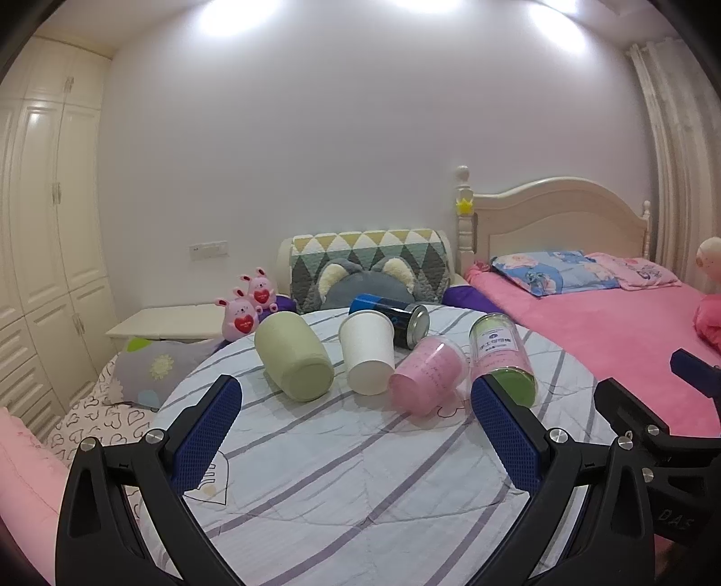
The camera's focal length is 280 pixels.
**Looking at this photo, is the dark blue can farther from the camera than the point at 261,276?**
nope

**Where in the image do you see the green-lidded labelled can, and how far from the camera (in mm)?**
502,356, 231 millimetres

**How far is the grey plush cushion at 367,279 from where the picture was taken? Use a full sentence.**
The camera's distance to the grey plush cushion at 367,279 comes out to 1003 millimetres.

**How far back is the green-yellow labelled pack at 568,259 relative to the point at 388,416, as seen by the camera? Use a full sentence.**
I can't tell, because I don't see any green-yellow labelled pack.

